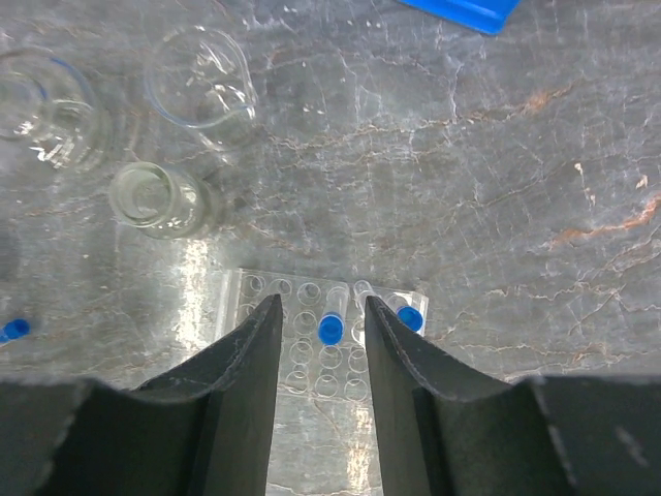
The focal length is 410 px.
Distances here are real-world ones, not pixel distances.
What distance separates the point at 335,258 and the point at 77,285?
0.615 feet

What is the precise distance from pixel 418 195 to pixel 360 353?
12.1 centimetres

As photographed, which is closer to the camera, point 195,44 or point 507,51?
point 195,44

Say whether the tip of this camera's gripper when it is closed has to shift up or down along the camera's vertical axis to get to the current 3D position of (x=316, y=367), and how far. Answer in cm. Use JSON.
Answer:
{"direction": "down", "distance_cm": 6.4}

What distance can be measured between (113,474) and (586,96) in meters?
0.354

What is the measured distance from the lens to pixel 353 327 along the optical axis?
290 mm

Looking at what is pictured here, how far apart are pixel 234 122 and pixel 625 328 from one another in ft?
1.053

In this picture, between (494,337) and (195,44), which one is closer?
(195,44)

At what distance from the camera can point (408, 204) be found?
29.1cm

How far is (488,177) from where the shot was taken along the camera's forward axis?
11.46 inches

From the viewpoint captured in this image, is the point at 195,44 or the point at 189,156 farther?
the point at 189,156

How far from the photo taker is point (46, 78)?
238mm

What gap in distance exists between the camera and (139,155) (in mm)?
290

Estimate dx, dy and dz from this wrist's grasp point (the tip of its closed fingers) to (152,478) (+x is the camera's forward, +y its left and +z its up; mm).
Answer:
(-102, 19, -6)

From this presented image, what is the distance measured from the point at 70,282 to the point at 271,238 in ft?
0.490

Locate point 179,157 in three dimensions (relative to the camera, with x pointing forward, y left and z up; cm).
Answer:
(29.1, 10.8, 6.6)

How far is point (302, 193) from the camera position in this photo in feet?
0.954

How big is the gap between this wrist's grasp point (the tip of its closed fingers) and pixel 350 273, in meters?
0.143

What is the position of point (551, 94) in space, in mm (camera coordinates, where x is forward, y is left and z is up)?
(291, -162, 113)

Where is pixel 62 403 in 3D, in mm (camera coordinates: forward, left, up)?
(34, 22, -13)

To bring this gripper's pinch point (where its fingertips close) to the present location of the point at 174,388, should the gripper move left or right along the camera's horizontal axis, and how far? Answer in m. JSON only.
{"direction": "left", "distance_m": 0.025}

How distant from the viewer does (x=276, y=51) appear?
0.291 metres

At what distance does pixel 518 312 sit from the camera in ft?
0.954

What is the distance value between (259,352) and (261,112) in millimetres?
232

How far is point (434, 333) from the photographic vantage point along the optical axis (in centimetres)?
29.1
